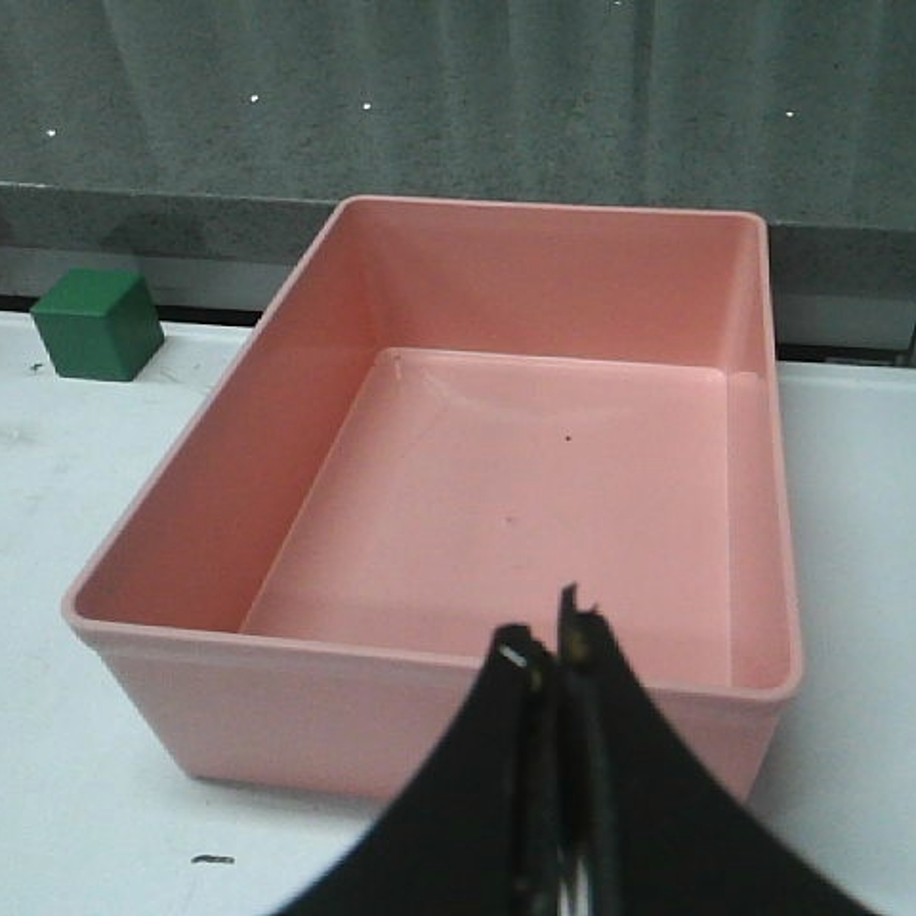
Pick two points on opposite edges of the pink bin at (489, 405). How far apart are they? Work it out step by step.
True size ≈ 24.1 cm
Opposite edges: (138, 497), (783, 497)
Apparent size = 783 - 138 = 645 px
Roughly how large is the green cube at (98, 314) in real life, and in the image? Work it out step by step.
True size ≈ 6.6 cm
Opposite edges: (95, 379), (100, 272)
Apparent size = √((100 - 95)² + (379 - 272)²) = 107 px
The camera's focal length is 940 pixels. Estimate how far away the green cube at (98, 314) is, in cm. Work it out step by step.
Distance = focal length × true size / apparent size = 940 × 6.6 / 107 = 58.0 cm
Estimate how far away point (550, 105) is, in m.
0.67
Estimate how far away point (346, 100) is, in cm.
68.0
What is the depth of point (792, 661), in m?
0.29
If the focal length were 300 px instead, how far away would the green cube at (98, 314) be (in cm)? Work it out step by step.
Distance = focal length × true size / apparent size = 300 × 6.6 / 107 = 18.5 cm
